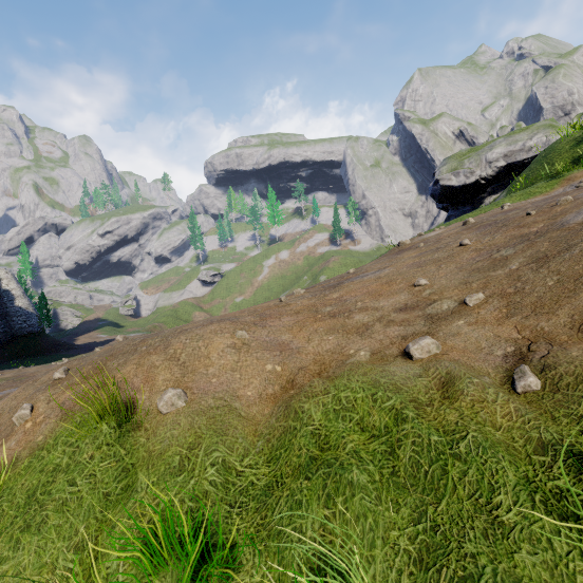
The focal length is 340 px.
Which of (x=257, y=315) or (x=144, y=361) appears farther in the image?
(x=257, y=315)

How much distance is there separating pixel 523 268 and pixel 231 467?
13.7 ft

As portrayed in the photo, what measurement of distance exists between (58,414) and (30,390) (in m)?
1.36

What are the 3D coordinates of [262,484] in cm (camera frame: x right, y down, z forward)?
(-25, 166, 287)

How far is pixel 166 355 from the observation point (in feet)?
14.2

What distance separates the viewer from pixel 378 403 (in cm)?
293

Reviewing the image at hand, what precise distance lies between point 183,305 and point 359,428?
7432cm

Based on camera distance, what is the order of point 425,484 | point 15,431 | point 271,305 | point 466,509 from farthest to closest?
point 271,305, point 15,431, point 425,484, point 466,509

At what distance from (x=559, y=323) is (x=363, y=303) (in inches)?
104

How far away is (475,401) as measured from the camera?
99.8 inches

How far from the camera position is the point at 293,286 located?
240ft

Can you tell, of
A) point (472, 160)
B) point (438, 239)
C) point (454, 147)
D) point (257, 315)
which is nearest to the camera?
point (257, 315)

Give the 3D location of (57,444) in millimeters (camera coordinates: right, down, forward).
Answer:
(-2545, 1665, 3602)

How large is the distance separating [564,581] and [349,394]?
1755 mm

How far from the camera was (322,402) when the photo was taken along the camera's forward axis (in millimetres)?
3230

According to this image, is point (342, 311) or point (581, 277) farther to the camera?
point (342, 311)

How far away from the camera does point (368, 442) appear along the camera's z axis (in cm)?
277

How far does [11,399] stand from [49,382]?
674 millimetres

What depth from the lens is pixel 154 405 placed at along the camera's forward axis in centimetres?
374

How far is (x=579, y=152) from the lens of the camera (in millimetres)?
15164

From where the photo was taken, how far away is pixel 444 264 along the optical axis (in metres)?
6.00

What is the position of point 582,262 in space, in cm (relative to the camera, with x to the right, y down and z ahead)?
(315, -31, 373)
